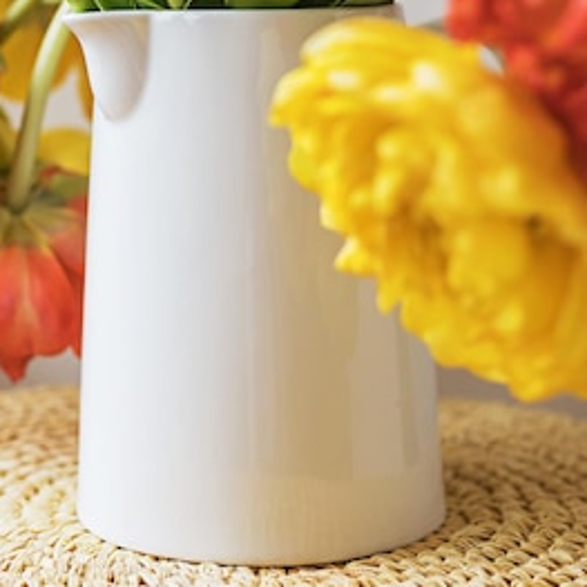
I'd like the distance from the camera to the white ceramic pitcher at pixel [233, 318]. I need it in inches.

about 30.8 in

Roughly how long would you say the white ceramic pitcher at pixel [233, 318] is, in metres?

about 0.176 m

